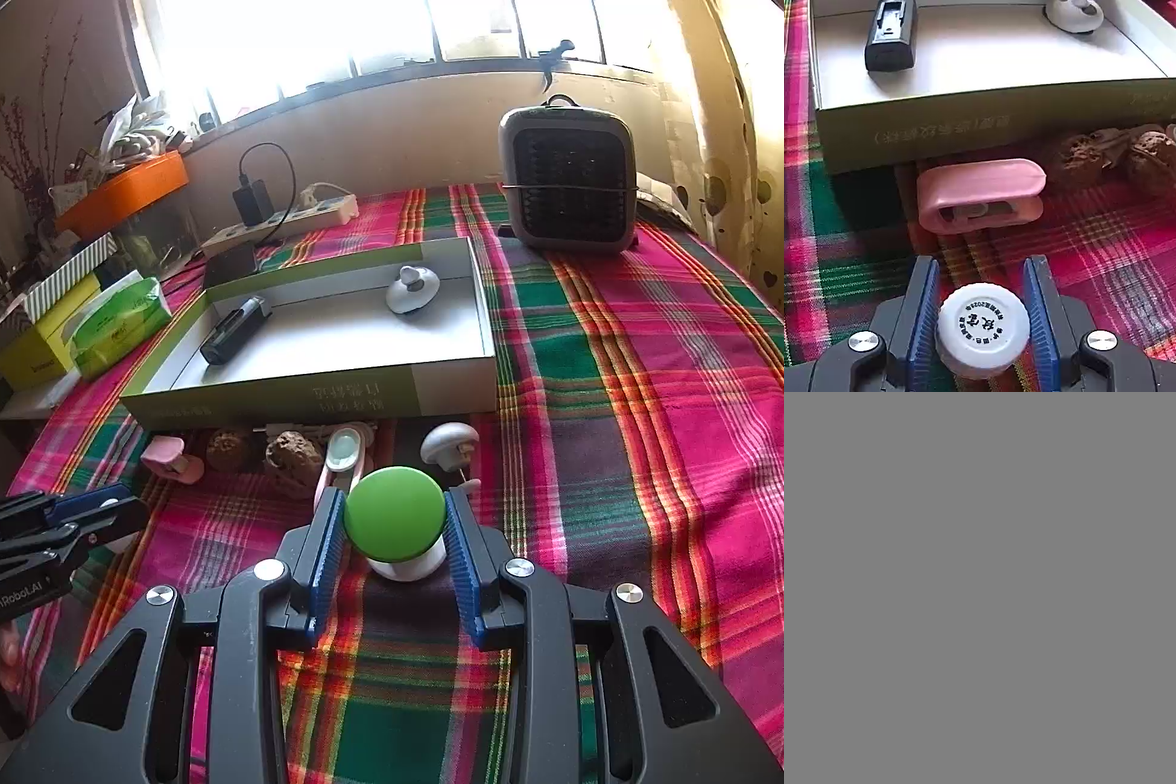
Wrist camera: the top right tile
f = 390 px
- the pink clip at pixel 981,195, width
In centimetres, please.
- Roughly 2.6 centimetres
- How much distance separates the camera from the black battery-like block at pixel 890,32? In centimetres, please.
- Roughly 19.7 centimetres
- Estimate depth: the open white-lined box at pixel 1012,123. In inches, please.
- Roughly 6.7 inches
